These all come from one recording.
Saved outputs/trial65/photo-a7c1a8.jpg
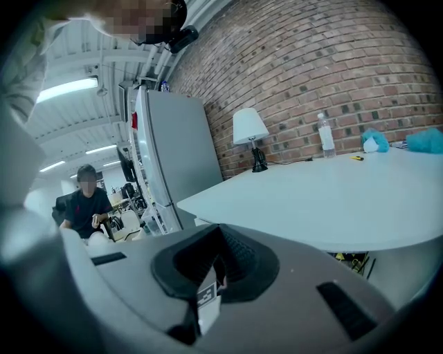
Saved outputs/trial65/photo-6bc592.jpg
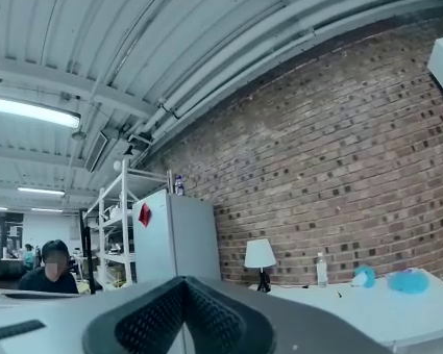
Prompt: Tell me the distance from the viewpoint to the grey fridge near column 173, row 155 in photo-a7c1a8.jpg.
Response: Roughly 65.7 cm.

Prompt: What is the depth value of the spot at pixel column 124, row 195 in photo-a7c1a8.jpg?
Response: I'd estimate 392.6 cm.

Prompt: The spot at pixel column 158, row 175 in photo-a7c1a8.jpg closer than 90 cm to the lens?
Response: Yes

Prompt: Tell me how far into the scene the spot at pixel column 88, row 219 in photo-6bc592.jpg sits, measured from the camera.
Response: Somewhere near 217.0 cm.

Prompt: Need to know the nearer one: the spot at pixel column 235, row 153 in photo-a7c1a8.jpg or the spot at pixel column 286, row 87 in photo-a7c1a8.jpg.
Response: The spot at pixel column 286, row 87 in photo-a7c1a8.jpg.

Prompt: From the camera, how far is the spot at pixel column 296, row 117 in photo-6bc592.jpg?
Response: Around 120.5 cm.

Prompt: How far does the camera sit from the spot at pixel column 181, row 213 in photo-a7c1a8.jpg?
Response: The spot at pixel column 181, row 213 in photo-a7c1a8.jpg sits about 65.5 cm away.

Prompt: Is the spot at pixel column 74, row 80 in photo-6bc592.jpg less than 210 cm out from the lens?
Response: Yes

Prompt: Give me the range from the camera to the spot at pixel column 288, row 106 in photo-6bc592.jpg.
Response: Depth: 126.0 cm.

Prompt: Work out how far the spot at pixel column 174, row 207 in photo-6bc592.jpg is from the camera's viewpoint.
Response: It's roughly 103.1 cm from the lens.

